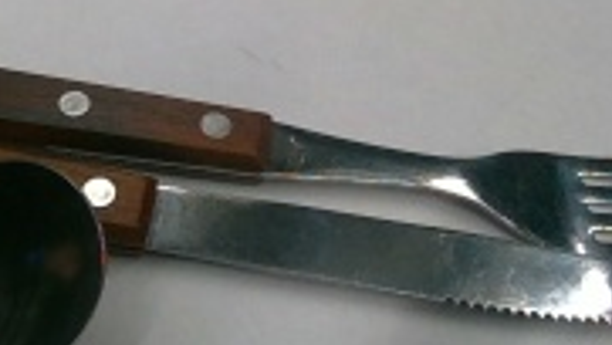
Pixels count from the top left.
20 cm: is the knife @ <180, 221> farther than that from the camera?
nope
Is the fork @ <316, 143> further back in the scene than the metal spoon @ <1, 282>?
yep
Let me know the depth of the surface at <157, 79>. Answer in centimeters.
15.1 cm, roughly.
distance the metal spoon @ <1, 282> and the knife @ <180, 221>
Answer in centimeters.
~3.2 cm
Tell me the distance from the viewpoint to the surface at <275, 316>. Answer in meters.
Roughly 0.129 m from the viewpoint.
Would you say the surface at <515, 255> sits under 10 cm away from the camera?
nope
